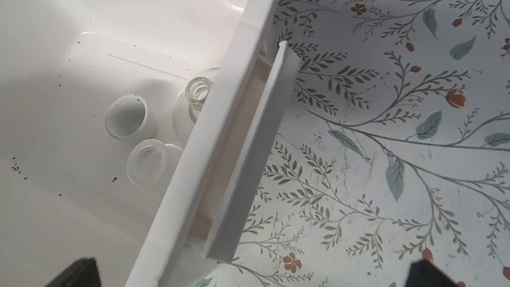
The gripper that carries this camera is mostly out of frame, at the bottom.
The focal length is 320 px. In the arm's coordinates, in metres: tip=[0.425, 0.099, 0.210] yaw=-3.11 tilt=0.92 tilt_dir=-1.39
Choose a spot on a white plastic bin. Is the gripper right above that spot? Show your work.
White plastic bin: at (35, 4)
Spot straight below the gripper: (293, 264)
Offset right in the image: about -0.263 m
Offset up in the image: about 0.240 m
Image right, in the arm's axes = (cos(yaw), sin(yaw)) = (cos(-3.11), sin(-3.11)) = (-1.000, -0.032)
Image up, in the arm's axes = (-sin(yaw), cos(yaw)) = (0.032, -1.000)
Move = offset right * image right + offset up * image up = -0.263 * (-1.000, -0.032) + 0.240 * (0.032, -1.000) = (0.271, -0.232) m
Goal = tip + move = (0.425, 0.099) + (0.271, -0.232) = (0.696, -0.133) m
Distance to move = sqrt(0.271^2 + (-0.232)^2) = 0.357 m
Lined up (within 0.02 m)? 0.357 >= 0.02, so no
